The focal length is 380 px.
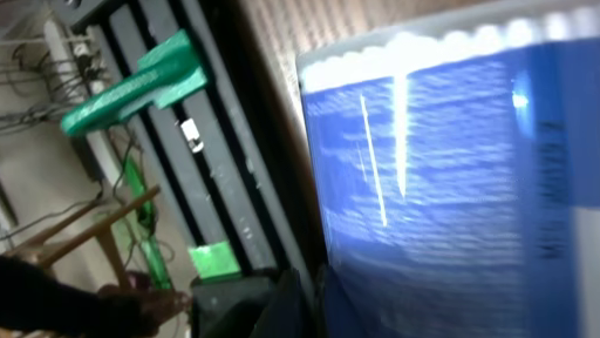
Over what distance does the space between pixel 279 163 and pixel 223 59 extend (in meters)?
0.047

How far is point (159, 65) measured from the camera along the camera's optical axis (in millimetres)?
144

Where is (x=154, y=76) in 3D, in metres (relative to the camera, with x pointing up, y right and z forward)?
(0.035, -0.056, 0.144)

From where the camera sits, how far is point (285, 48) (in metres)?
0.152

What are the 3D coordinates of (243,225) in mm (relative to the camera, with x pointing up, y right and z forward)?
(-24, -24, 162)

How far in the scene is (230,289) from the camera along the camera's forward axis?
168 mm

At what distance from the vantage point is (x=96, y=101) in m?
0.150

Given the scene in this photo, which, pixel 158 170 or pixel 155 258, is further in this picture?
pixel 155 258

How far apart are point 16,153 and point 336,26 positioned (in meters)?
2.062

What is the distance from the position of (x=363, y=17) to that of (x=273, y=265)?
0.342 feet

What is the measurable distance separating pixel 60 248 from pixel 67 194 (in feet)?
1.861

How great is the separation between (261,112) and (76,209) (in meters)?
1.797

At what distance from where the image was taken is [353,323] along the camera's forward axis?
0.218ft

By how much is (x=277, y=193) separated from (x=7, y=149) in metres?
2.101

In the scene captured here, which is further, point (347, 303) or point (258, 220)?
point (258, 220)

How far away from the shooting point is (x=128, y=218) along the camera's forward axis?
1505 millimetres

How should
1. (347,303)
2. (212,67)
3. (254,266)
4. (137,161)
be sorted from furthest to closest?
1. (137,161)
2. (254,266)
3. (212,67)
4. (347,303)

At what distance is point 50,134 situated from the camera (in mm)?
1592

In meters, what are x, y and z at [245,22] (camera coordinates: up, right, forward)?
(0.060, -0.023, 0.156)

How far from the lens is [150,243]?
4.911ft

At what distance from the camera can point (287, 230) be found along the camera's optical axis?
154mm

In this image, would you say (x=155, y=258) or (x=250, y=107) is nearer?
(x=250, y=107)

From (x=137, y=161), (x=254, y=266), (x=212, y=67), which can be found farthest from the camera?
(x=137, y=161)
